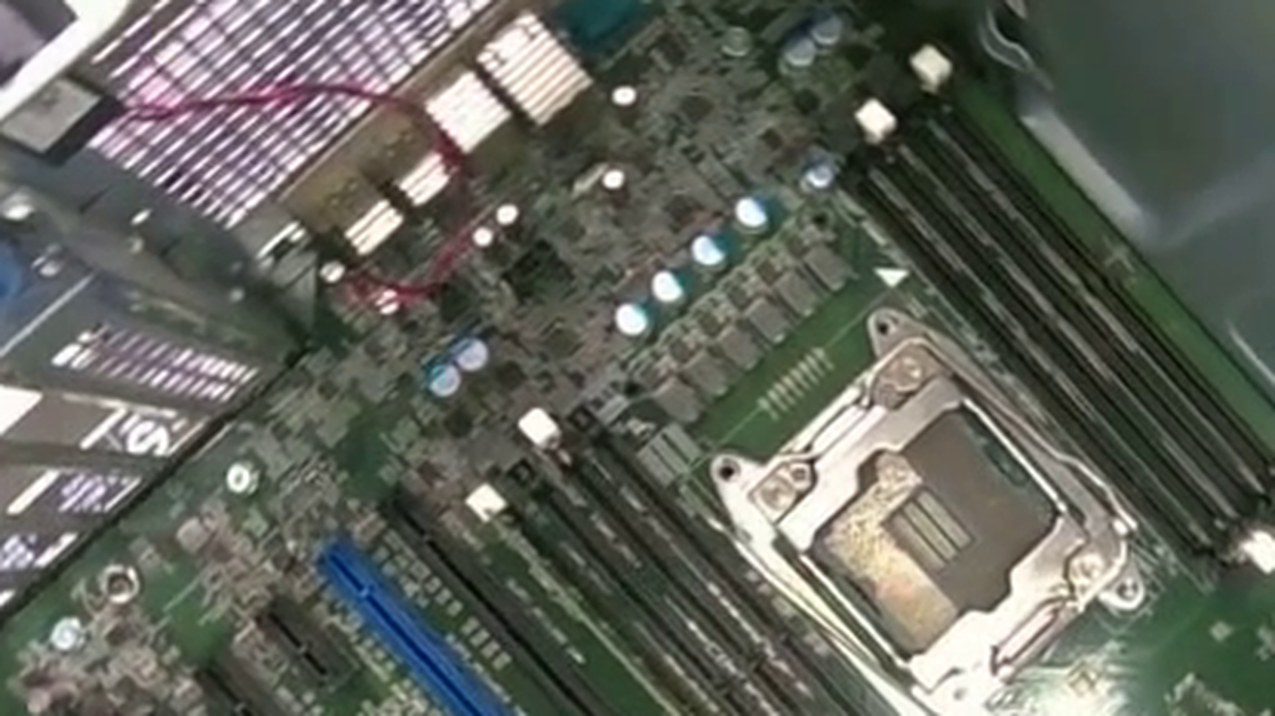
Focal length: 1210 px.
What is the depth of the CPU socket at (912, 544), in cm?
31.9
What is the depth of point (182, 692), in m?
0.308
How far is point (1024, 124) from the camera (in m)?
0.325
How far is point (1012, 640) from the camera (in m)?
0.316
